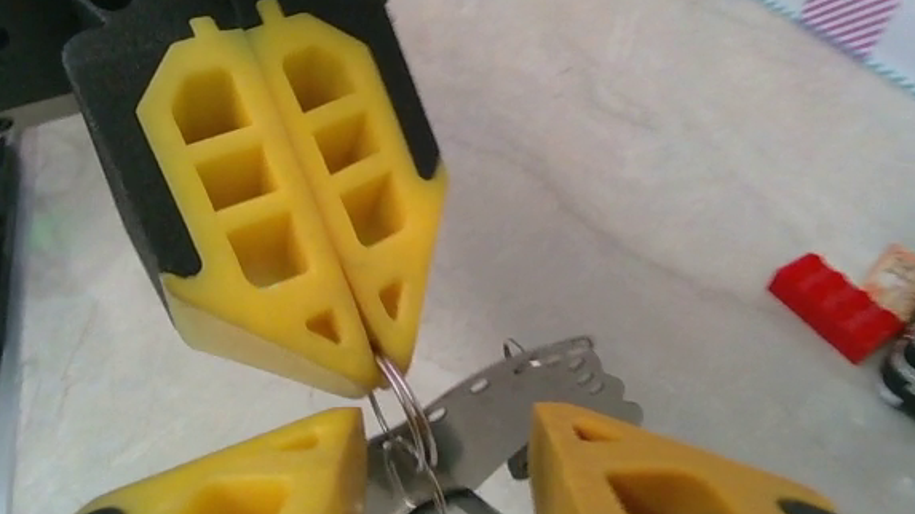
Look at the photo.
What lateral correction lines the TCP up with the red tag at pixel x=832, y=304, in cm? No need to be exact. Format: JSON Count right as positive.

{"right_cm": 23}

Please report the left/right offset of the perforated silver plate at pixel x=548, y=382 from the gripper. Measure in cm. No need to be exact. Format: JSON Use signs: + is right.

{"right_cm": 2}

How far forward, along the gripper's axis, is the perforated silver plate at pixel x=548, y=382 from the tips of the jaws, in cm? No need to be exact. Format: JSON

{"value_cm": 3}

